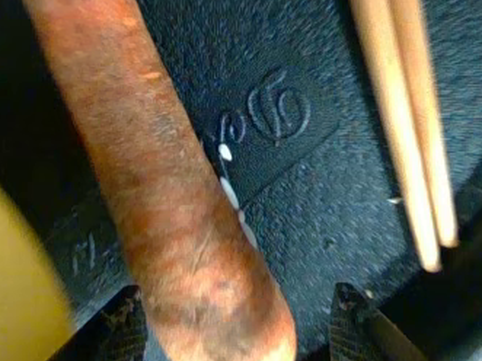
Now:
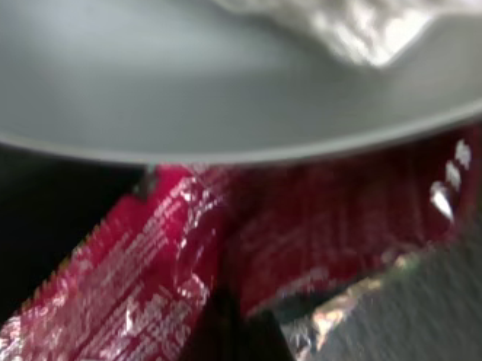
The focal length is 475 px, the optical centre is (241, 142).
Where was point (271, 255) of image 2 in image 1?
out of view
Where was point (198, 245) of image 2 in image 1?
out of view
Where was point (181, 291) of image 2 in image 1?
out of view
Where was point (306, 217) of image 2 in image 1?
out of view
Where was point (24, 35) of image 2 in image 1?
out of view
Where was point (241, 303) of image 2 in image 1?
on the gripper
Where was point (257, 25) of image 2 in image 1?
out of view
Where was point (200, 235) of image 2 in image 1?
out of view
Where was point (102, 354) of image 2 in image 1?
out of view
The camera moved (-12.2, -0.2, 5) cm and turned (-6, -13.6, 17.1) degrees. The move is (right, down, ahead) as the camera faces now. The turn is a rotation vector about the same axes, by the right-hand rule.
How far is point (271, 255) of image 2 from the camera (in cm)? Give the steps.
In image 1: out of view, so can't triangulate
Depth by eye ≈ 8.9 cm
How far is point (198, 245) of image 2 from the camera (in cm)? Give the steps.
In image 1: out of view, so can't triangulate
Depth by eye ≈ 9.0 cm
